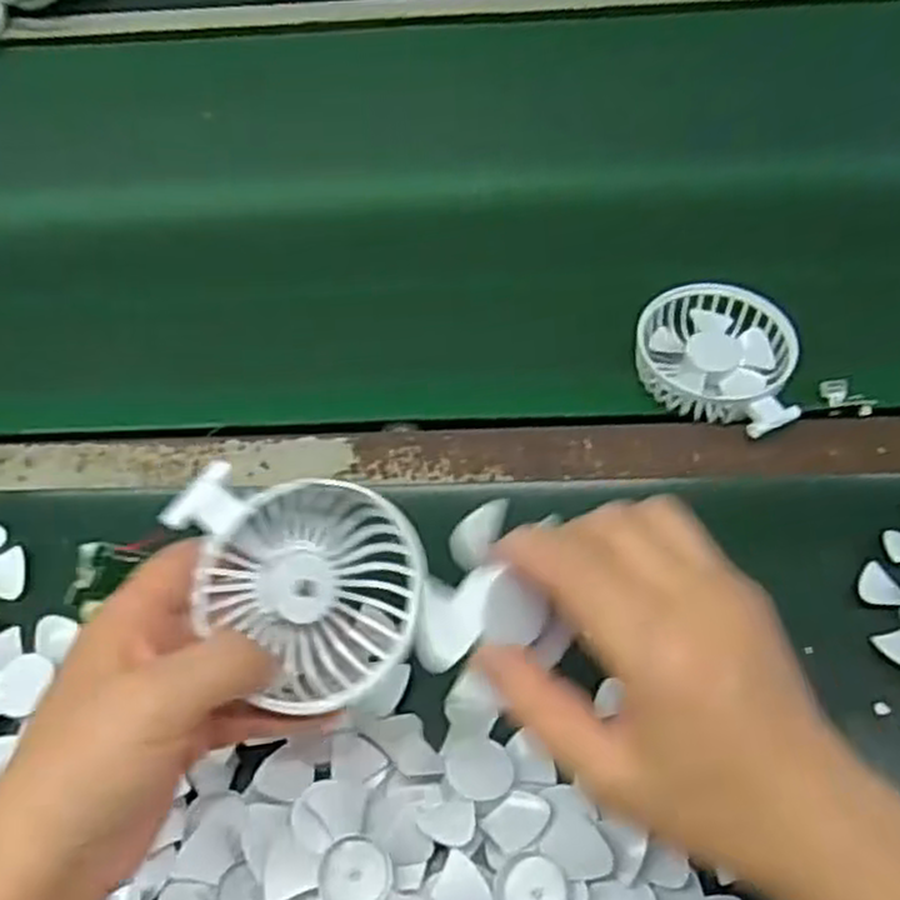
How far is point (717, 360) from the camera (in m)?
0.514
